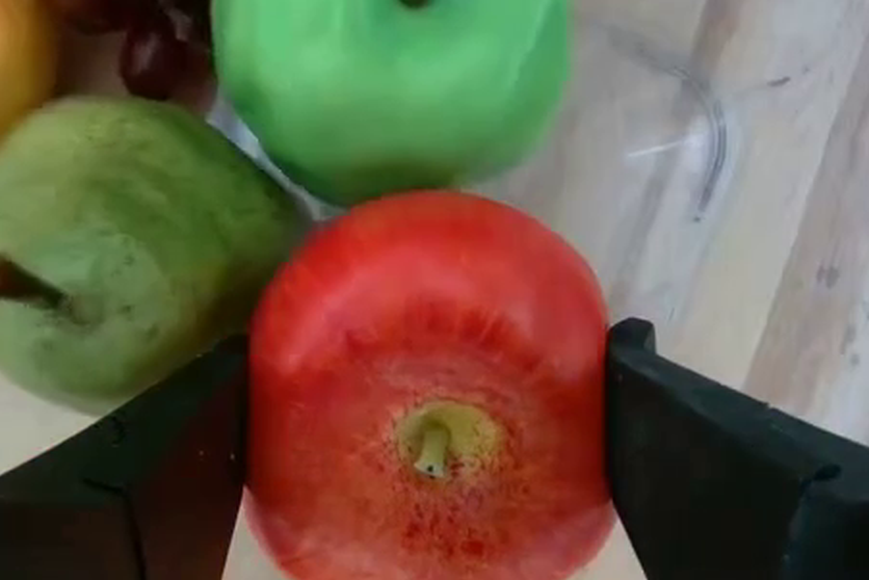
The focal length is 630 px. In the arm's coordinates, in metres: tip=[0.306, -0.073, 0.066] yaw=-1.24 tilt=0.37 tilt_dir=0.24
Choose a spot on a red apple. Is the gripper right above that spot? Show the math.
Red apple: pixel (428, 395)
Going straight down, the gripper lands at: (413, 353)
Gap right in the picture ~ 0.000 m
Gap up in the picture ~ -0.003 m
Picture right, in the arm's axes = (cos(yaw), sin(yaw)) = (cos(-1.24), sin(-1.24)) = (0.325, -0.946)
Picture up, in the arm's axes = (-sin(yaw), cos(yaw)) = (0.946, 0.325)
Move = gap right * picture right + gap up * picture up = 0.000 * (0.325, -0.946) + (-0.003) * (0.946, 0.325) = (-0.003, -0.001) m
Goal = tip + move = (0.306, -0.073) + (-0.003, -0.001) = (0.303, -0.074) m
Distance to move = sqrt((-0.003)**2 + (-0.001)**2) = 0.003 m
Lined up (within 0.02 m)? 0.003 < 0.02, so yes
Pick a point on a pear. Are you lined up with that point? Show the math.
Pear: pixel (103, 249)
Going straight down, the gripper lands at: (413, 353)
Gap right in the picture ~ -0.053 m
Gap up in the picture ~ 0.018 m
Picture right, in the arm's axes = (cos(yaw), sin(yaw)) = (cos(-1.24), sin(-1.24)) = (0.325, -0.946)
Picture up, in the arm's axes = (-sin(yaw), cos(yaw)) = (0.946, 0.325)
Move = gap right * picture right + gap up * picture up = -0.053 * (0.325, -0.946) + 0.018 * (0.946, 0.325) = (0.000, 0.056) m
Goal = tip + move = (0.306, -0.073) + (0.000, 0.056) = (0.306, -0.017) m
Distance to move = sqrt(0.000**2 + 0.056**2) = 0.056 m
Lined up (within 0.02 m)? 0.056 >= 0.02, so no
